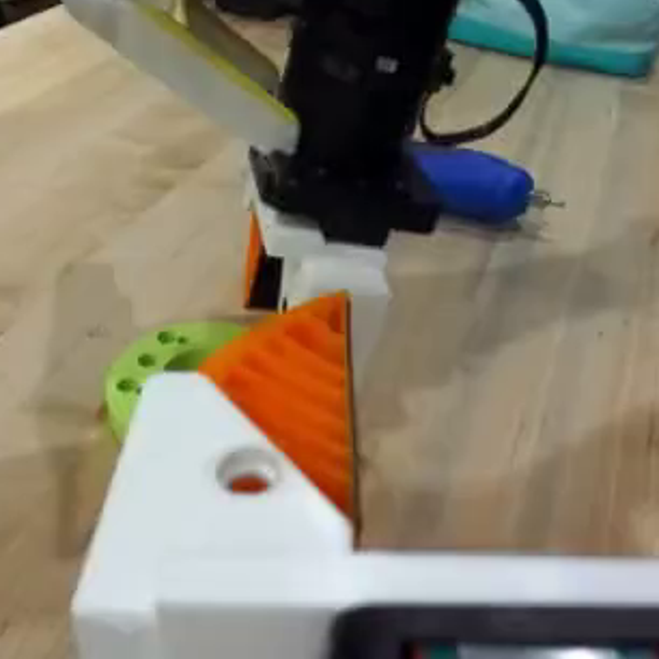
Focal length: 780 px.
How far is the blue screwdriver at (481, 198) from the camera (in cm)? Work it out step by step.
Real size: about 4.5 cm
Opposite edges: (476, 221), (492, 156)
Apparent size = sqrt((492 - 476)^2 + (221 - 156)^2) = 67 px
Depth = focal length * real size / apparent size = 780 * 4.5 / 67 = 52.4 cm
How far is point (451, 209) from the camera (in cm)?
54.1
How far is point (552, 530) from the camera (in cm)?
34.0
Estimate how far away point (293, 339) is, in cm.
15.1
